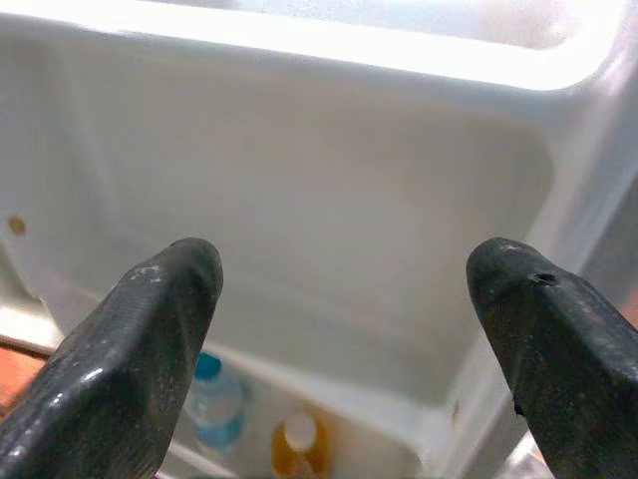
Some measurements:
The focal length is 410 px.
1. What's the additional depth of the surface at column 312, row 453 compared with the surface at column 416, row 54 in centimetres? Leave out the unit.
25.4
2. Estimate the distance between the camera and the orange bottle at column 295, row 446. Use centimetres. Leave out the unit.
38.6
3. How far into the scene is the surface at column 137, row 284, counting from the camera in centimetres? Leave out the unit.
7.2
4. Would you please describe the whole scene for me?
Two dark gripper fingers reach in from the left and right edges, in front of a large, pale, smooth-walled container or compartment. Near the bottom of the view are a clear bottle and a yellow-orange item with a whitish top. The background is rather blurry, with a bright rim running across the top.
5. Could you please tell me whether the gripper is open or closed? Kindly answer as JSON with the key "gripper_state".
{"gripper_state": "open"}
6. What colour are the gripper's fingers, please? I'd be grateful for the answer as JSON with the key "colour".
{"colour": "black"}
